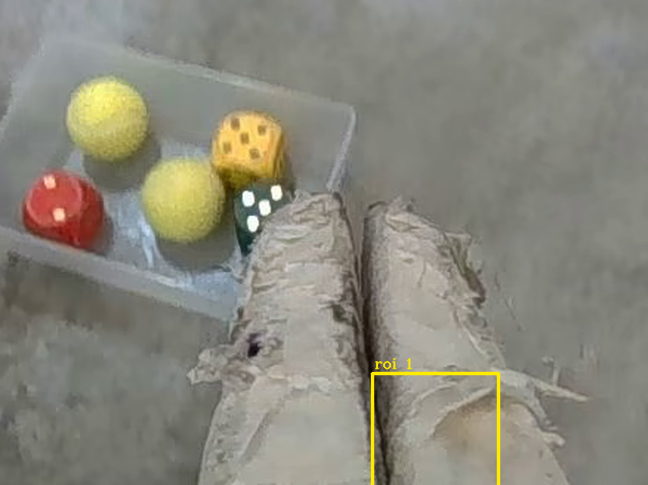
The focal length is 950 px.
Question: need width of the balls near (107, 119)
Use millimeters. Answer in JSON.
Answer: {"estimate_mm": 68}

